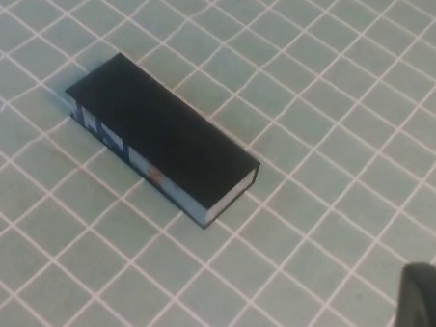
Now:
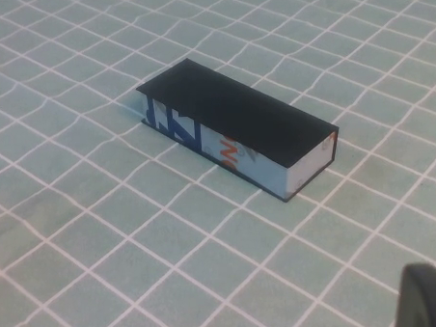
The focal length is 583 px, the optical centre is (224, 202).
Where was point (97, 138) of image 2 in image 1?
[24, 135]
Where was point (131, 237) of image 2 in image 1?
[56, 259]
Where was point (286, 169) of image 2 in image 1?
[206, 209]
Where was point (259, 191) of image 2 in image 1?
[181, 214]
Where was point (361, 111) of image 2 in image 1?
[286, 124]
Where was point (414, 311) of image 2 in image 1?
on the gripper
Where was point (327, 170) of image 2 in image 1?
[246, 193]
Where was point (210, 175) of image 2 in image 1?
[136, 190]
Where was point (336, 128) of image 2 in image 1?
[257, 164]
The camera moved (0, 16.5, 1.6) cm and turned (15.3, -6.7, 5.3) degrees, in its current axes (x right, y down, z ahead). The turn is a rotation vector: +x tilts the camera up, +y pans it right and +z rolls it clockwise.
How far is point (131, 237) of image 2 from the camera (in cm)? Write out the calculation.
In image 1: (56, 259)
Lens distortion: small
With the camera's turn undone = (56, 259) rotated by (-15.3, 6.7, -5.3) degrees = (133, 434)
Parallax in y = 434 - 237 = 197 px
Pixels from centre = 434 - 202 = 232 px
Depth = (focal length * move down - pixels from centre * move ahead) / parallax = (583 * 16.5 - 232 * 1.6) / 197 = (9619.5 - 371.2) / 197 = 9248.3 / 197 = 46.9 cm
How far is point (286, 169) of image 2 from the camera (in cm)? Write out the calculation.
In image 1: (206, 209)
Lens distortion: small
With the camera's turn undone = (206, 209) rotated by (-15.3, 6.7, -5.3) degrees = (283, 368)
Parallax in y = 368 - 169 = 199 px
Pixels from centre = 368 - 202 = 166 px
Depth = (focal length * move down - pixels from centre * move ahead) / parallax = (583 * 16.5 - 166 * 1.6) / 199 = (9619.5 - 265.6) / 199 = 9353.9 / 199 = 47.0 cm
